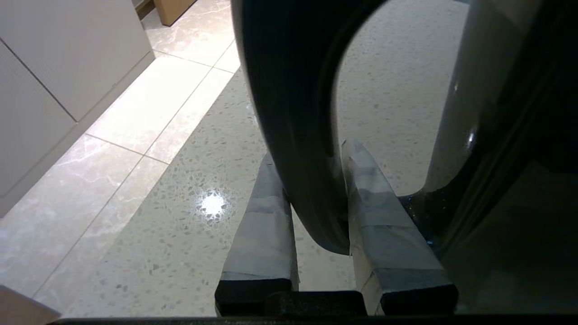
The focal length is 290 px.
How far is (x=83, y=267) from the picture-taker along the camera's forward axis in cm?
103.4

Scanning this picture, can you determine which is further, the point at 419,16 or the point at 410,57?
the point at 419,16

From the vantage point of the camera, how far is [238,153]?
244 mm

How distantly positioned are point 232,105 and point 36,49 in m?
1.207

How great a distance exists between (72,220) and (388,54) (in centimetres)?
128.1

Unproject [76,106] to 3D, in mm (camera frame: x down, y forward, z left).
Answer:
(-253, 1273, 918)

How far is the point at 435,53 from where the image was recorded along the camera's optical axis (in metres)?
0.321

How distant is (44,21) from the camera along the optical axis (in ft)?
3.421

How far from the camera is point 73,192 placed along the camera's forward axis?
1.187 meters

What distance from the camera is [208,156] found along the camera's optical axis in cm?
24.1

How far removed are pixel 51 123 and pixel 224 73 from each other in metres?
0.803

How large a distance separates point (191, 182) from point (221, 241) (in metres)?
0.055

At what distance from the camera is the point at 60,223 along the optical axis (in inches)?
43.93

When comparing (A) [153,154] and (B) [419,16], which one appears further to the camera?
(A) [153,154]

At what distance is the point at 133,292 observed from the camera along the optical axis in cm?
18.6

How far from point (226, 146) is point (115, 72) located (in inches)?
57.49

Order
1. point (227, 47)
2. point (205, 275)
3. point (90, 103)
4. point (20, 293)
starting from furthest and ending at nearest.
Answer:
point (227, 47), point (90, 103), point (20, 293), point (205, 275)

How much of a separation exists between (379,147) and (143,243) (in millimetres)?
198

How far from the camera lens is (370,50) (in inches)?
12.61

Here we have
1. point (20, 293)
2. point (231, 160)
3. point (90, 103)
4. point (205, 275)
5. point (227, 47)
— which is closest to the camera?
point (205, 275)

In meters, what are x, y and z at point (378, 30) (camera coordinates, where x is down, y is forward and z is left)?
(-0.156, 0.340, -0.107)

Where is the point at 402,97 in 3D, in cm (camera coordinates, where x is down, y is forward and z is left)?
(-6.5, 28.3, -11.1)

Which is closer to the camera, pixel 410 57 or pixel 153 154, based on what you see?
pixel 410 57
